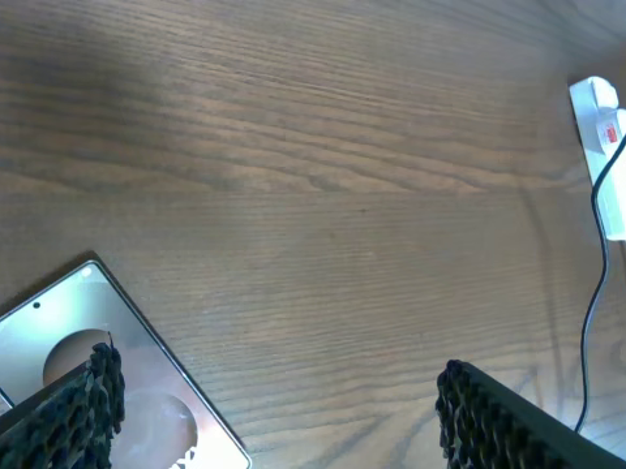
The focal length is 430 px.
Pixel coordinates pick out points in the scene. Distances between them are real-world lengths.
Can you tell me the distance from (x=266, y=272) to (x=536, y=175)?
0.357 m

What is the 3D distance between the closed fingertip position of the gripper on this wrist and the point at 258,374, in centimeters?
20.4

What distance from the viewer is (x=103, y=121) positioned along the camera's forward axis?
26.6 centimetres

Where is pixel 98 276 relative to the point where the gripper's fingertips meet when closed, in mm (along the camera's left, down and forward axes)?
(118, -9, 143)

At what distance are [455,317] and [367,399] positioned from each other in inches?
4.68

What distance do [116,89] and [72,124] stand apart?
0.128 feet

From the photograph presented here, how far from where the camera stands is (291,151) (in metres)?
0.335

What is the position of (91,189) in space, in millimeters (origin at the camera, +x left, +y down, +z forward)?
(138, -28, 256)

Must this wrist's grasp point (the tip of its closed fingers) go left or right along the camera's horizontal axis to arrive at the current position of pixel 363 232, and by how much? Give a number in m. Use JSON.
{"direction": "right", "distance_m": 0.047}

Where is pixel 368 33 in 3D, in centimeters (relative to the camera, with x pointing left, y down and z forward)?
(-5.2, -19.1, 40.3)

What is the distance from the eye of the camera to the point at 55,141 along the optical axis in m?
0.250

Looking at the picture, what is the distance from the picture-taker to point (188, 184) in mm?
287

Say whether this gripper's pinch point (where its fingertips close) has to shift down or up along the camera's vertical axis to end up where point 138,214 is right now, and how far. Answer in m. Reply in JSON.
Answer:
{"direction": "up", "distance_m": 0.047}

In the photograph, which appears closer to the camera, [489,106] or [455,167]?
[455,167]

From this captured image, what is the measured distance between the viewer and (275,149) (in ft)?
1.076

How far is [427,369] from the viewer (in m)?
0.361

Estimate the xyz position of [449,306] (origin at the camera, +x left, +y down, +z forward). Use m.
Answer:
(-0.122, 0.065, 0.387)

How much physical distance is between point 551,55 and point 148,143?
1.759ft

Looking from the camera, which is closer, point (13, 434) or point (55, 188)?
point (13, 434)

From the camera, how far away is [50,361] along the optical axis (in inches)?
8.66

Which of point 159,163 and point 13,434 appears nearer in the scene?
point 13,434

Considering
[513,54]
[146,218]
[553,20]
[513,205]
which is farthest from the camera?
[553,20]

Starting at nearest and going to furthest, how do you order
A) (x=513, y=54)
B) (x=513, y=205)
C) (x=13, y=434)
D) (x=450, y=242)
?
(x=13, y=434) < (x=450, y=242) < (x=513, y=205) < (x=513, y=54)

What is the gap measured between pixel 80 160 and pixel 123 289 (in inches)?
3.34

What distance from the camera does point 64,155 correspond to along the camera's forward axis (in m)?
0.251

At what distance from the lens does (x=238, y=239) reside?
0.298m

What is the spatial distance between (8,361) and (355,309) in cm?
23.0
